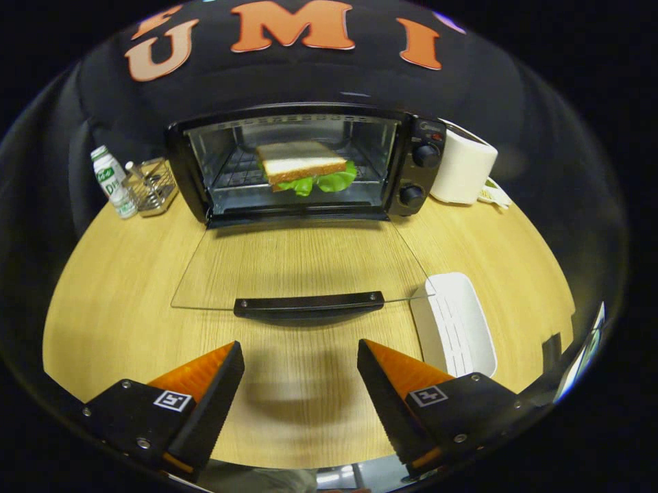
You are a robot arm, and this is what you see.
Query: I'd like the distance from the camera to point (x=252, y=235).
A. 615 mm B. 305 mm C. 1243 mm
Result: B. 305 mm
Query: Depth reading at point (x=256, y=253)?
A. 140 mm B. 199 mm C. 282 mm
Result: C. 282 mm
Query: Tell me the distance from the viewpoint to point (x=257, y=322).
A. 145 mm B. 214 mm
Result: B. 214 mm
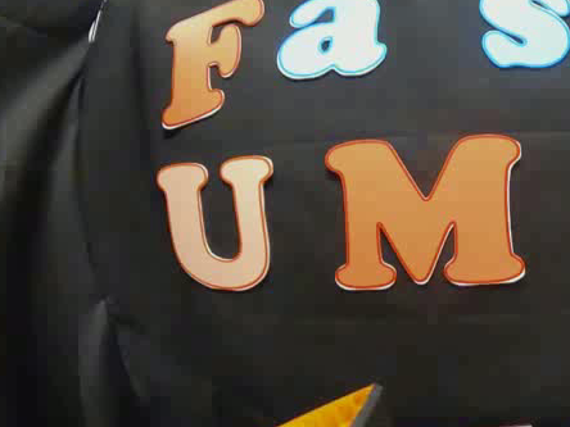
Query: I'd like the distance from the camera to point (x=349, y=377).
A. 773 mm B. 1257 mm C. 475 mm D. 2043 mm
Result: A. 773 mm
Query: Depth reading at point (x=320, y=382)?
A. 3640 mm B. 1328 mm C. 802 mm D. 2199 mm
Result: C. 802 mm
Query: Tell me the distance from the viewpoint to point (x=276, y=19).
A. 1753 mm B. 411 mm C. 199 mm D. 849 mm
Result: D. 849 mm
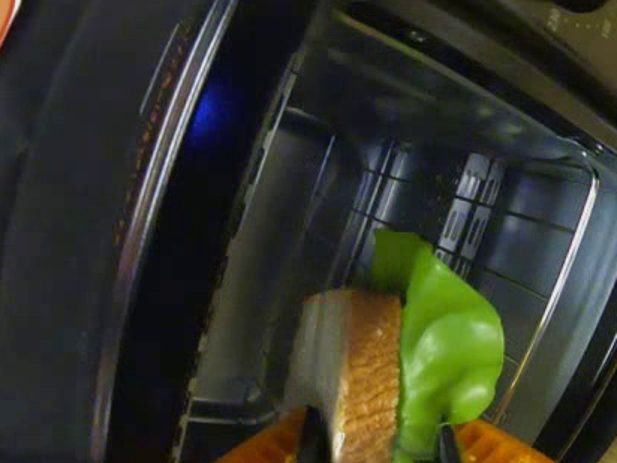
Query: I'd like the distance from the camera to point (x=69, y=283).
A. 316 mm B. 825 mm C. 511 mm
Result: C. 511 mm
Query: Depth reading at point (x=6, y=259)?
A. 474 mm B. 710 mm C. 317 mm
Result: A. 474 mm
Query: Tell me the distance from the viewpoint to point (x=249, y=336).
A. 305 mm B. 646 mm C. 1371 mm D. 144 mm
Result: A. 305 mm
